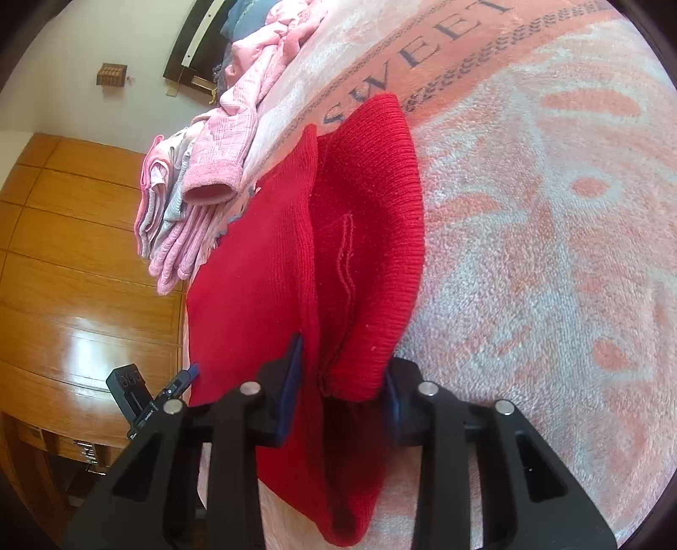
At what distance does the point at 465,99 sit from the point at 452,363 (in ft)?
0.378

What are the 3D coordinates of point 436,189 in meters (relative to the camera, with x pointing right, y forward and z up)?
(0.041, 0.100, 0.037)

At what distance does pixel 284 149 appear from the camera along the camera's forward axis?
245mm

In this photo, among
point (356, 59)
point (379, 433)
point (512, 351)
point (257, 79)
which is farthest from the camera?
point (257, 79)

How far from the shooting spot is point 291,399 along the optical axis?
0.273 ft

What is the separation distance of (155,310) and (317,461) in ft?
6.084

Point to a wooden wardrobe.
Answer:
[75, 254]

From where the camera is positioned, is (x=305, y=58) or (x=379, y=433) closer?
(x=379, y=433)

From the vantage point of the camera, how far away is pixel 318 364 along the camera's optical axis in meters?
0.111

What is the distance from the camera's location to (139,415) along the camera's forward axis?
24.1cm

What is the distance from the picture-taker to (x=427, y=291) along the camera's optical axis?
0.319 feet

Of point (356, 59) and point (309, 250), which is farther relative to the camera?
point (356, 59)

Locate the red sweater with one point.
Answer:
(368,233)

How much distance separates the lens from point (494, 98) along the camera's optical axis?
0.077m

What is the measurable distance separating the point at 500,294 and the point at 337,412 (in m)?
0.087

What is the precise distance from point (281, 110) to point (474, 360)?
1.209 feet

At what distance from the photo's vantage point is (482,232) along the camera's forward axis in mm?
82

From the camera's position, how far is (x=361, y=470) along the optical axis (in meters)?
0.097

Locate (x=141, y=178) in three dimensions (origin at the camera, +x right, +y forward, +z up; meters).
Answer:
(-0.435, 0.414, 0.217)
